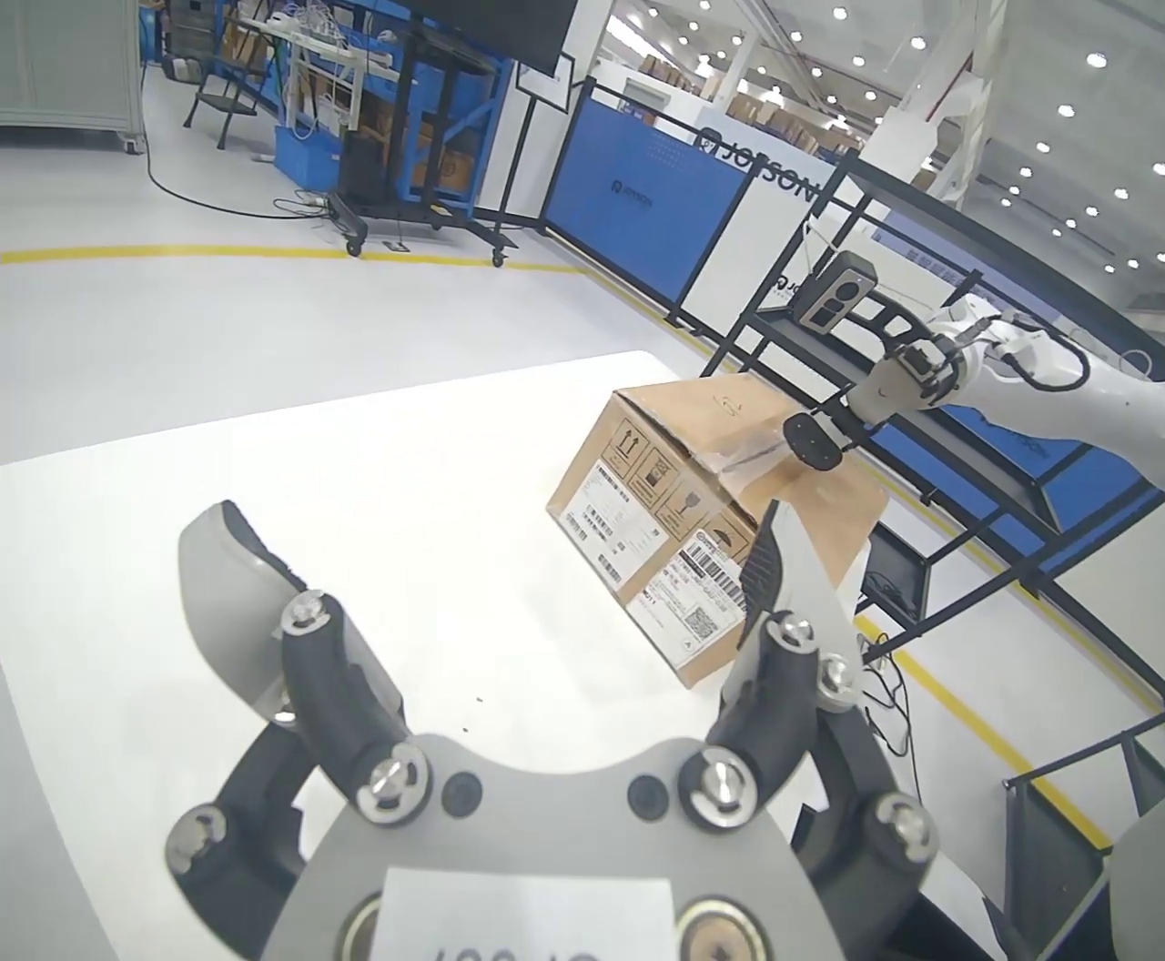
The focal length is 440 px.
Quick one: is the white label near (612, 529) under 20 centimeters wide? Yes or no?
Yes.
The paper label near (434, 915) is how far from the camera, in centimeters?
4.3 centimeters.
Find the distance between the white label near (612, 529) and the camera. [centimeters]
42.8 centimeters.
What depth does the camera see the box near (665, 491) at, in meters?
0.377 meters.
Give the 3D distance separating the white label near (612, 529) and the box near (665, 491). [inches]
2.9 inches.
